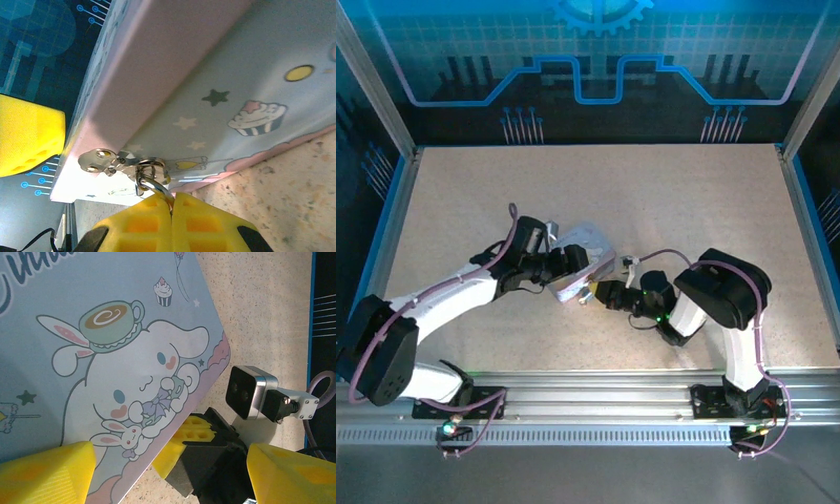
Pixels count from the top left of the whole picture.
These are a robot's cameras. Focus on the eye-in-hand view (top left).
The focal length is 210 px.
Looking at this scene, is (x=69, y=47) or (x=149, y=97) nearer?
(x=149, y=97)

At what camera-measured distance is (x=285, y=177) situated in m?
0.08

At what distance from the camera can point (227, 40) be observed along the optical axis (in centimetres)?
4.0

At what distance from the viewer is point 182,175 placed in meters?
0.10

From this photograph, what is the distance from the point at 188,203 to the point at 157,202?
0.49 inches

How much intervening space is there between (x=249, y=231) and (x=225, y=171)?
0.138 ft

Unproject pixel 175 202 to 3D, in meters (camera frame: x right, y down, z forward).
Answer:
(0.003, 0.029, 0.080)

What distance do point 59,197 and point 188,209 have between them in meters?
0.09

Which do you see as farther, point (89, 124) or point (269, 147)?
point (269, 147)

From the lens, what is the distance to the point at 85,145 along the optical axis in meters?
0.07

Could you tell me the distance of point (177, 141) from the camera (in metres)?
0.07

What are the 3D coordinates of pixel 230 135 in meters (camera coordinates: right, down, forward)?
(0.020, 0.002, 0.068)

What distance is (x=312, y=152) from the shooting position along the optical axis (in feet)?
0.25

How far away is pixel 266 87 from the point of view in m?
0.05

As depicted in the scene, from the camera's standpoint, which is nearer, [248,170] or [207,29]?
[207,29]

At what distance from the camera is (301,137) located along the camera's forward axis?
76 millimetres

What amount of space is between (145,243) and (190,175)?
4.6cm
